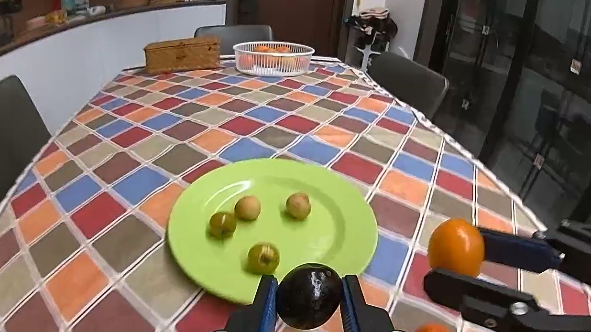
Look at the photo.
Q: Dragging the wicker box near <180, 55> to the left in the image: toward the centre or away from the centre?
A: Away from the centre.
Q: Should the camera pan right to bring the wicker box near <180, 55> to the centre of the shot?
A: No.
